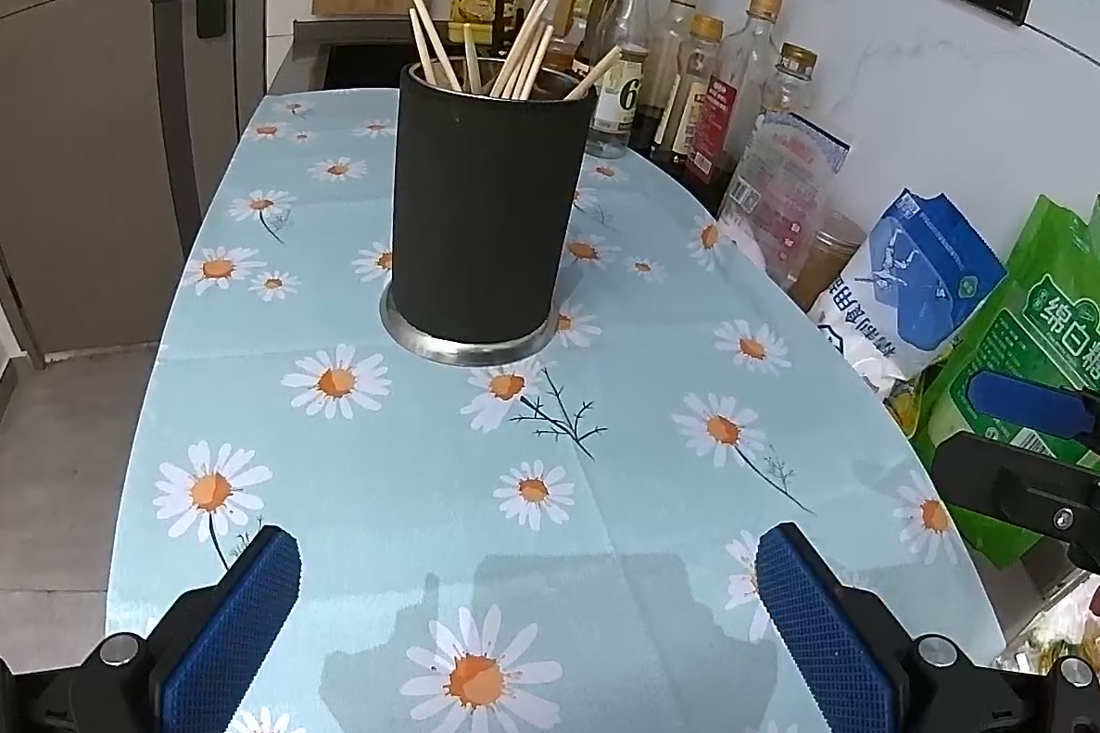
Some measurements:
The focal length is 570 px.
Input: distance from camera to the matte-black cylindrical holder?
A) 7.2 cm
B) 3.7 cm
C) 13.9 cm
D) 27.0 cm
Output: D) 27.0 cm
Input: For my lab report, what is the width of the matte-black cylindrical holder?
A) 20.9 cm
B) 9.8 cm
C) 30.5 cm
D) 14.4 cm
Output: B) 9.8 cm
